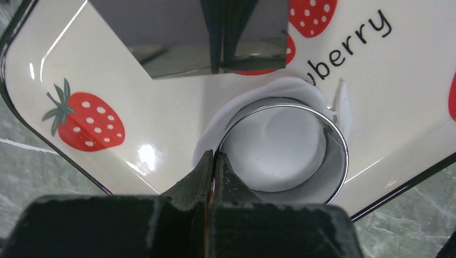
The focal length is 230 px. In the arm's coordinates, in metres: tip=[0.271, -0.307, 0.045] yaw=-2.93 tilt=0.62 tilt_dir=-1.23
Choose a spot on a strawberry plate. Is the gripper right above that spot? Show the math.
Strawberry plate: at (121, 120)
Where the gripper would land: (221, 147)
Offset right in the picture ≈ -0.080 m
Offset up in the picture ≈ 0.015 m
Picture right, in the arm's axes = (cos(yaw), sin(yaw)) = (cos(-2.93), sin(-2.93)) = (-0.978, -0.210)
Picture up, in the arm's axes = (-sin(yaw), cos(yaw)) = (0.210, -0.978)
Move = offset right · picture right + offset up · picture up = -0.080 · (-0.978, -0.210) + 0.015 · (0.210, -0.978) = (0.081, 0.002) m
New position = tip + move = (0.271, -0.307) + (0.081, 0.002) = (0.352, -0.305) m
Distance to move = √(0.081² + 0.002²) = 0.081 m
Lined up (within 0.02 m)? 0.081 ≥ 0.02, so no
